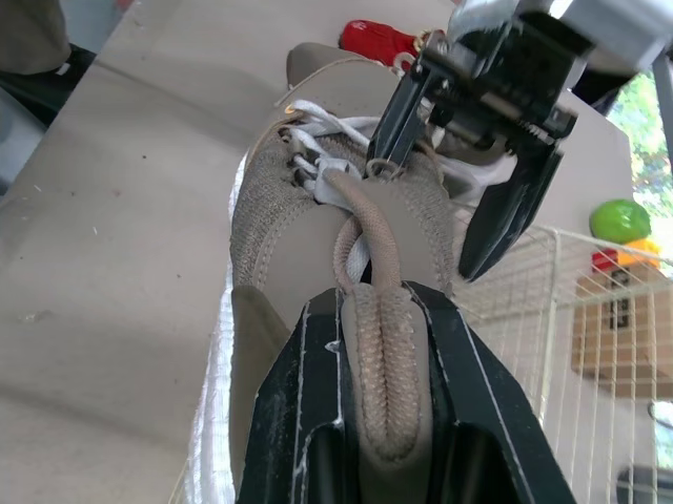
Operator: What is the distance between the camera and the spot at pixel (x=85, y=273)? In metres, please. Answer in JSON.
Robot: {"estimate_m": 0.286}
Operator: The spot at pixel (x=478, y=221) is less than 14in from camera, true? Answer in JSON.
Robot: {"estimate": true}
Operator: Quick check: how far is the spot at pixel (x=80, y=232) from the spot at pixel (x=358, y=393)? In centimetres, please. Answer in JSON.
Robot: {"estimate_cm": 29.8}
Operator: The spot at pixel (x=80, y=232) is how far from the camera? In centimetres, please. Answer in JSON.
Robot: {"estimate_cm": 29.1}
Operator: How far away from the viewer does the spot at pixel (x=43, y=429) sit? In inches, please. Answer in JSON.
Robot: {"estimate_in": 10.0}
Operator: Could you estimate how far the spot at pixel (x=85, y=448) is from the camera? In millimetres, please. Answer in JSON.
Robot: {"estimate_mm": 260}
